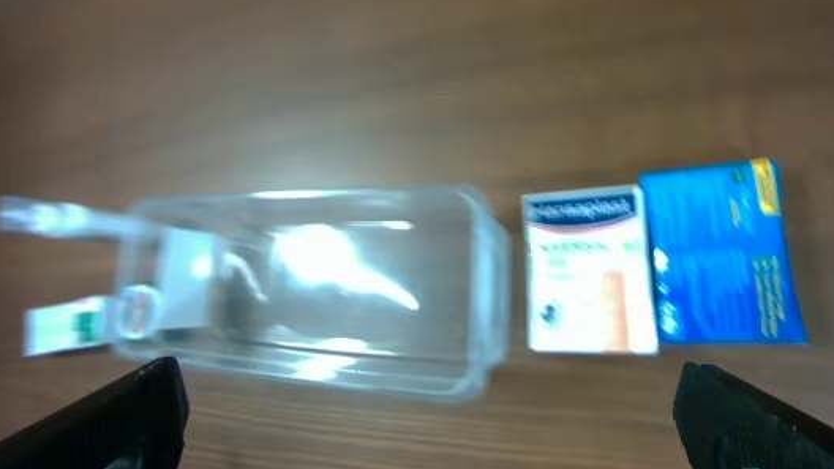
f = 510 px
the blue lozenge box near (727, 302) distance along gripper axis (mm) = 188
the blue lozenge box side-to-side offset relative to the gripper (mm) = right 173
